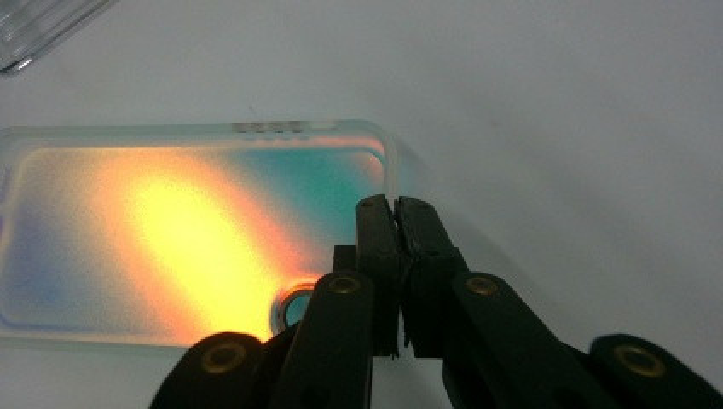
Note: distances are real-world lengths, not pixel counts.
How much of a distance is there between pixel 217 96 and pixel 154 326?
0.293 ft

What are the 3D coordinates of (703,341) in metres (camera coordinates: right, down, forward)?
(0.099, 0.040, 0.107)

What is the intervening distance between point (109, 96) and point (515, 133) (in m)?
0.16

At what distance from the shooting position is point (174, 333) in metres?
0.10

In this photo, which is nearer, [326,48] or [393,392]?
[393,392]

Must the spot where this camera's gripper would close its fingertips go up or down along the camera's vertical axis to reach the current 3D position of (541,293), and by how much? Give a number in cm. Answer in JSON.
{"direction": "down", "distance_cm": 2.2}

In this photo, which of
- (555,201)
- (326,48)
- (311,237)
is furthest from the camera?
(326,48)

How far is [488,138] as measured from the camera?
0.13m

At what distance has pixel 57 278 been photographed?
0.351ft

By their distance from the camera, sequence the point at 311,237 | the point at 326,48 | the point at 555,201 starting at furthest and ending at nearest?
the point at 326,48 > the point at 555,201 > the point at 311,237

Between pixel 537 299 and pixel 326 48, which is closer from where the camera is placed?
pixel 537 299

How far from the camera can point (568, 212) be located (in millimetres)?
120

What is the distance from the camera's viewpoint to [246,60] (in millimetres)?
148

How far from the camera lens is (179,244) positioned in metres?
0.11

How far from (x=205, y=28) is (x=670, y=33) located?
0.579ft

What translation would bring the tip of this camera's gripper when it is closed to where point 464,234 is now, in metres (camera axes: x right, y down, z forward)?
(0.025, 0.004, 0.010)

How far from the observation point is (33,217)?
0.12m

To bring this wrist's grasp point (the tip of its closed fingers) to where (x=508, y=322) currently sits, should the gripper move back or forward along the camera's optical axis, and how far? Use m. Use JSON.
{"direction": "back", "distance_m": 0.054}

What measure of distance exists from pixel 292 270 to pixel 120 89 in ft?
0.39

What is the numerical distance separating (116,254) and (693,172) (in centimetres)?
18.0

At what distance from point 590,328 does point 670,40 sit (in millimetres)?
104

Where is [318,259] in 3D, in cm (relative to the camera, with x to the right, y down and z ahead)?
(-1.1, 1.5, 9.8)

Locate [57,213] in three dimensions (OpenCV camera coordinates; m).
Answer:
(-0.098, 0.003, 0.119)

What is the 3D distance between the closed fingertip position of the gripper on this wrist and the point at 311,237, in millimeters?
26

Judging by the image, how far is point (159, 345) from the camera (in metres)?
0.10

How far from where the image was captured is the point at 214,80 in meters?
0.15

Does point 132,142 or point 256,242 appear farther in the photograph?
point 132,142
